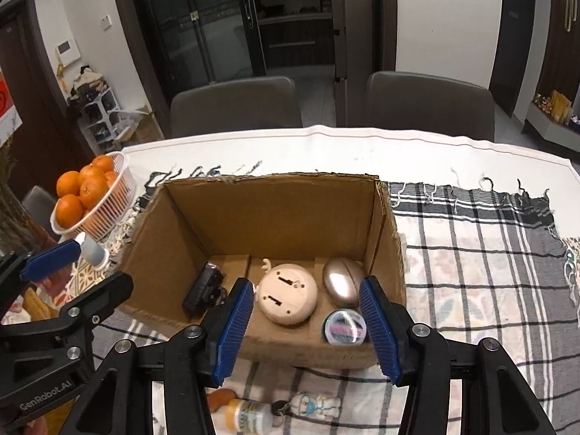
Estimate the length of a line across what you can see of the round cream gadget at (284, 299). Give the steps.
Actual size ~ 7.3 cm
Edge pixels: (280, 325), (292, 263)
Size in pixels = sqrt((292 - 280)**2 + (325 - 263)**2) = 63 px
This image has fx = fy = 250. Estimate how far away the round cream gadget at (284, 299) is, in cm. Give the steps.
Depth = focal length * actual size / size in pixels = 250 * 7.3 / 63 = 29.0 cm
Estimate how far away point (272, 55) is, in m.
2.705
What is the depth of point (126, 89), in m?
1.249
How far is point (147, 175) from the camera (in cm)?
51.8
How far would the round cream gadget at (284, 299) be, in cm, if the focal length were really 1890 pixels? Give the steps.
Depth = focal length * actual size / size in pixels = 1890 * 7.3 / 63 = 219.0 cm
